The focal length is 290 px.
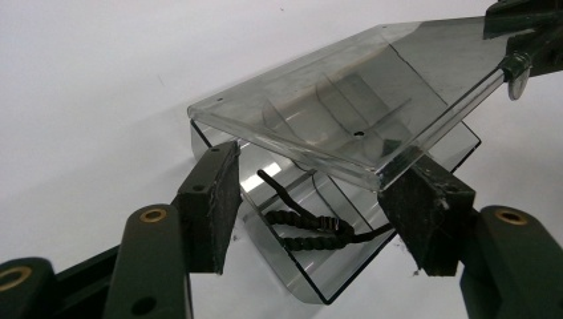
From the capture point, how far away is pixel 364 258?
0.521 ft

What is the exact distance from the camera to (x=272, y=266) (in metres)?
0.178

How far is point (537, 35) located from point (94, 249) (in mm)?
271

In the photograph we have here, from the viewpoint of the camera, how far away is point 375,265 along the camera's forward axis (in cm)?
20.4

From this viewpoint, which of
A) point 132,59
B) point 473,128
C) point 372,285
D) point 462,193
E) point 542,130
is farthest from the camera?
point 542,130

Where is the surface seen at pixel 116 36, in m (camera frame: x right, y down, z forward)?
(-0.131, -0.098, 0.227)

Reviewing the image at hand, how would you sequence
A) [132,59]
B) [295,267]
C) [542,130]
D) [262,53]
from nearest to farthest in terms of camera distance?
[295,267]
[132,59]
[262,53]
[542,130]

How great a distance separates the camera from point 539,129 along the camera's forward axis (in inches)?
12.70

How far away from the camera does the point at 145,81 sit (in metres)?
0.216

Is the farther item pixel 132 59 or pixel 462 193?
pixel 132 59

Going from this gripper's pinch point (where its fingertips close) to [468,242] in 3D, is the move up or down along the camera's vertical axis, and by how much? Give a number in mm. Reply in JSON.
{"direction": "down", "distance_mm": 18}

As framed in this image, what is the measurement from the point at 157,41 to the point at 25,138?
11.7cm

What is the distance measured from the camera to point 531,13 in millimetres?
176

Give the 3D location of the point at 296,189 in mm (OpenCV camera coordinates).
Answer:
(11, 21, 205)

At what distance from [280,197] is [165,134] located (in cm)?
9.3

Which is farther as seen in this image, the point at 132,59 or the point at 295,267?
the point at 132,59

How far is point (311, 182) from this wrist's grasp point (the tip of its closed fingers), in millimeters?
100

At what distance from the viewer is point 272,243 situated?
155mm

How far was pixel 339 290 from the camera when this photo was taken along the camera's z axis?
143 millimetres

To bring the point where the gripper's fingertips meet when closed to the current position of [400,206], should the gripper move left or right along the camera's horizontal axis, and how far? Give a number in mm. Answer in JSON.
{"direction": "right", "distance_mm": 25}

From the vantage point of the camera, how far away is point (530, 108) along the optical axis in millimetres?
336

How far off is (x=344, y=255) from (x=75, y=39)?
254 mm

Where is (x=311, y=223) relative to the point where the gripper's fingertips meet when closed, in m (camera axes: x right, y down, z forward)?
(0.009, 0.040, 0.075)

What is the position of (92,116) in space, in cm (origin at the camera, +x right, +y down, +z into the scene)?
(-12.8, -2.9, 19.4)

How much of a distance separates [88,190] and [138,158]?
34 millimetres

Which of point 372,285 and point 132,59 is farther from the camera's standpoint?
point 132,59

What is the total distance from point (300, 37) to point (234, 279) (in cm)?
22.7
